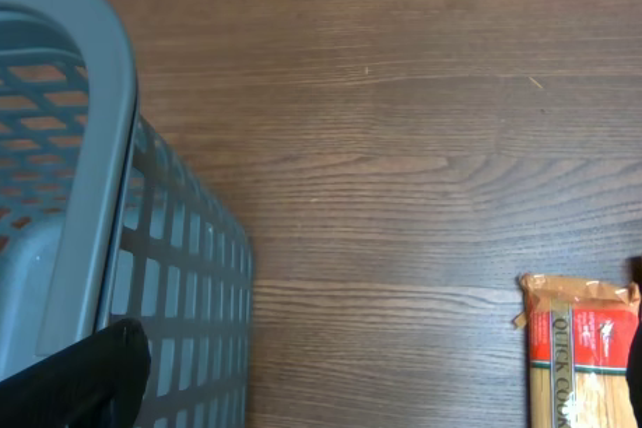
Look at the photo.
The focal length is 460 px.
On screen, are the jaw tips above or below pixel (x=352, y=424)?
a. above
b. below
a

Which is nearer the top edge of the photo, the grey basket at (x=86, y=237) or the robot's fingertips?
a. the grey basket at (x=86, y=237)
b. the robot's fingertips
a

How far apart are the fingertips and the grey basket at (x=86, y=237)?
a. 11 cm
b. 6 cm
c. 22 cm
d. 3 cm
a

